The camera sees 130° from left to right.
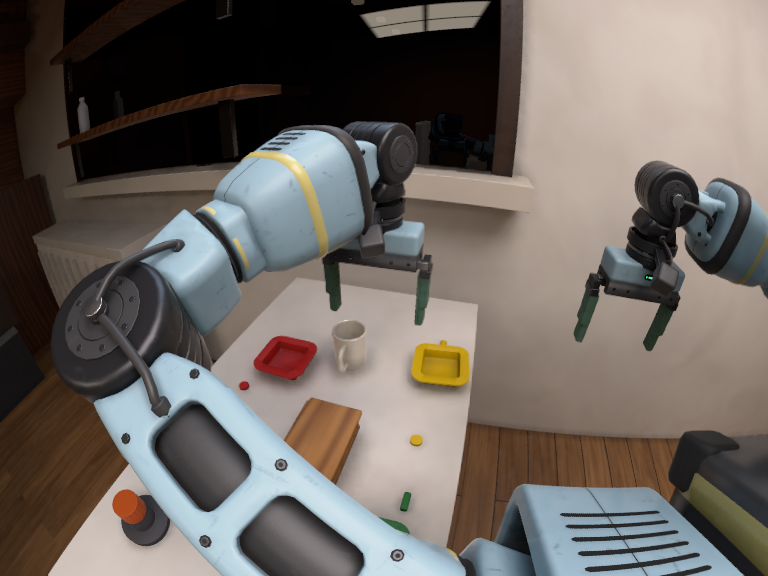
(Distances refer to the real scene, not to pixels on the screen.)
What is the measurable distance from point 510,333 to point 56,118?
9.533 ft

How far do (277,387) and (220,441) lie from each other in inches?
23.22

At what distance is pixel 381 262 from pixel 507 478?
1.263m

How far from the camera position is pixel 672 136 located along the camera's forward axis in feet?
2.244

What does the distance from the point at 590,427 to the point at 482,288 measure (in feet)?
3.090

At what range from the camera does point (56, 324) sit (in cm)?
14.0

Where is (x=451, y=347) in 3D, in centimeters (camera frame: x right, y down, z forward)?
(15.8, 13.9, 77.5)

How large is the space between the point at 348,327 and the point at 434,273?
47.4 centimetres

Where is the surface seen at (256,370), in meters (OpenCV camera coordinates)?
(-0.297, 0.192, 0.736)

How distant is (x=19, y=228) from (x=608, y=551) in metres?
3.107

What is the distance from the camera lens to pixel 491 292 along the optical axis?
1.122 meters

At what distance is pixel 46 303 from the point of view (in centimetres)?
172.5

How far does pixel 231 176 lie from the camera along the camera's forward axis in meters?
0.247

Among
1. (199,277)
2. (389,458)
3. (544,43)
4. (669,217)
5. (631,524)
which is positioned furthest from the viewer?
(544,43)

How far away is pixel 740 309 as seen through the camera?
82.1 cm

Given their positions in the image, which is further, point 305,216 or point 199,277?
point 305,216

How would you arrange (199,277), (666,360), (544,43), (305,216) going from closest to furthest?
(199,277), (305,216), (544,43), (666,360)

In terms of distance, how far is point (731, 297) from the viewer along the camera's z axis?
2.690ft

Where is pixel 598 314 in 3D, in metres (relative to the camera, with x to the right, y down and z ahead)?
(0.767, 0.095, 1.042)

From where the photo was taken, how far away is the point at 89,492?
0.926 meters

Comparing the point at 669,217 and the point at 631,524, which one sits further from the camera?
the point at 669,217

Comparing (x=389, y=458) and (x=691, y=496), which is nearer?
(x=691, y=496)

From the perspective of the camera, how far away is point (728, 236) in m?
0.228
